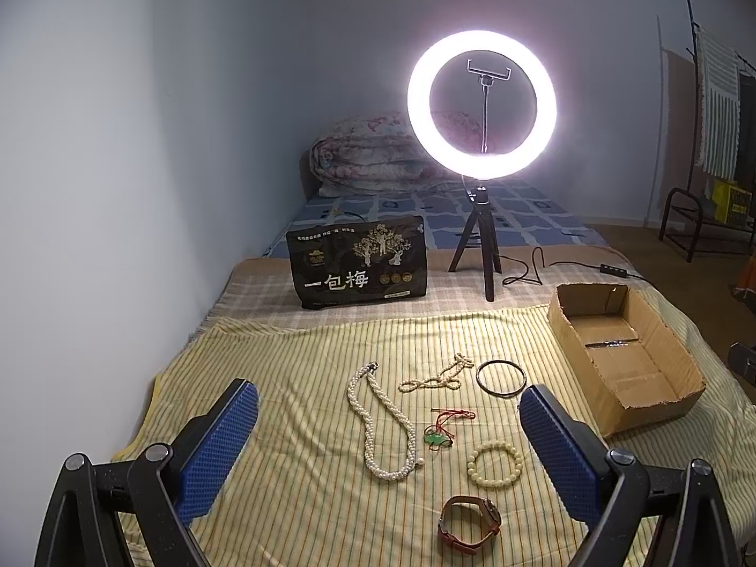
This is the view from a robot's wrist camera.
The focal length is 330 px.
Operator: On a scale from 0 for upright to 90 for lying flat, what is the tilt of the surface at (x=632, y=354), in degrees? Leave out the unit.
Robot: 89
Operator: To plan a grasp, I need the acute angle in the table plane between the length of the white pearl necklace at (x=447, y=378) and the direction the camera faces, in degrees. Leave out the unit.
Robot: 67
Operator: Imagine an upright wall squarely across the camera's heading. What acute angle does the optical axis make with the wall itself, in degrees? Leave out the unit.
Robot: 60
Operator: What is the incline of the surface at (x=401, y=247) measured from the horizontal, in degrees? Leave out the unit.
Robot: 78
